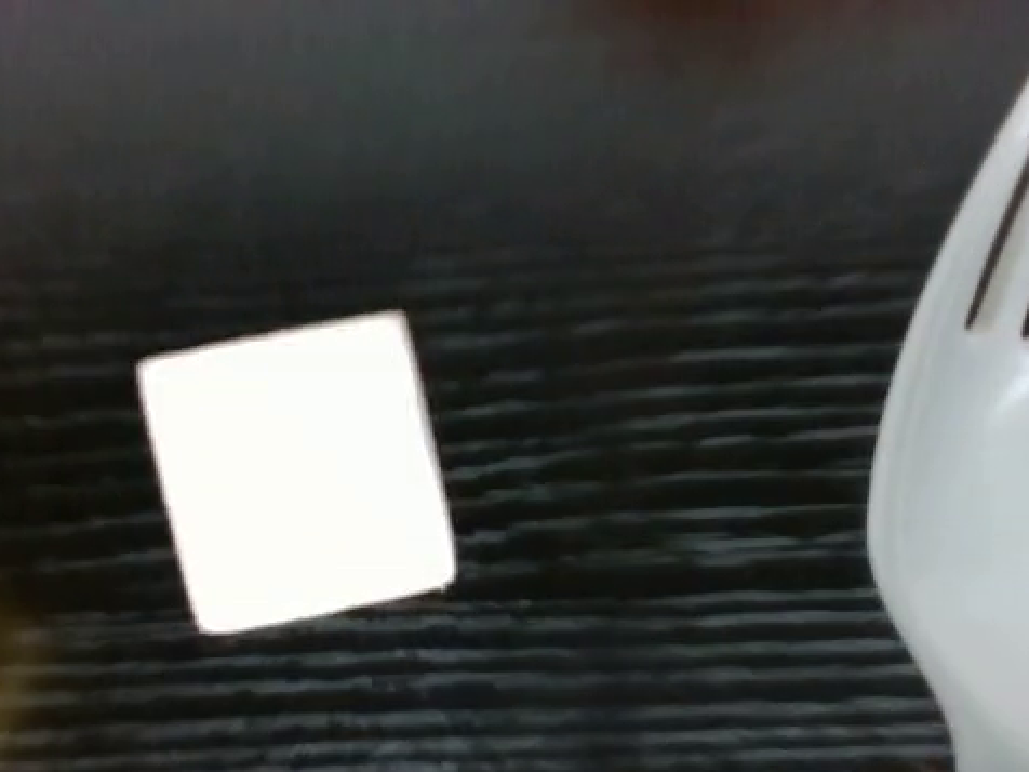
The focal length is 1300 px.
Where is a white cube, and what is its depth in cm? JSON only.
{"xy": [295, 472], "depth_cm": 17.6}
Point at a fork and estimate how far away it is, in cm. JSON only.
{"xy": [1019, 498], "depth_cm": 12.1}
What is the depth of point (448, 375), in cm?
20.8
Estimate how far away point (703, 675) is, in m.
0.22
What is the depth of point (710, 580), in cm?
21.8
